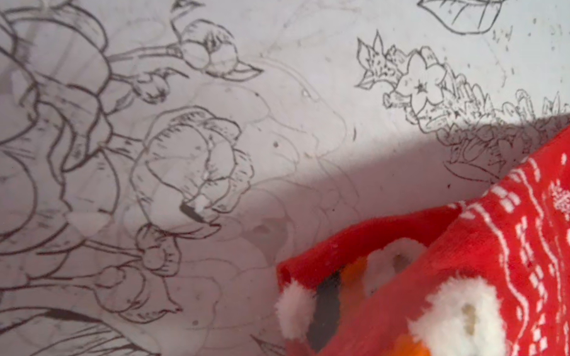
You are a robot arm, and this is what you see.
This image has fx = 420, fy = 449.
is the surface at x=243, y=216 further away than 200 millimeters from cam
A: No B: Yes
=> A: No
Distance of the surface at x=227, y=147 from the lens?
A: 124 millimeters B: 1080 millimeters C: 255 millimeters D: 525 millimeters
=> A: 124 millimeters
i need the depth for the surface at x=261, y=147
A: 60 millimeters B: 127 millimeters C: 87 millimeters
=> B: 127 millimeters
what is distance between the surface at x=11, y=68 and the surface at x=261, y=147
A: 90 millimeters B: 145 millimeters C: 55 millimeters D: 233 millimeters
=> C: 55 millimeters
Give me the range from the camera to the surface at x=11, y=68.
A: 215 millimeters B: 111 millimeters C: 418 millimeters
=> B: 111 millimeters
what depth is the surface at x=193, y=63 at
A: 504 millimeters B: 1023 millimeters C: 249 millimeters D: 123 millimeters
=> D: 123 millimeters
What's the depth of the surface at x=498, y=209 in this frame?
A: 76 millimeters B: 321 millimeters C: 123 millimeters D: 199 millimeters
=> C: 123 millimeters
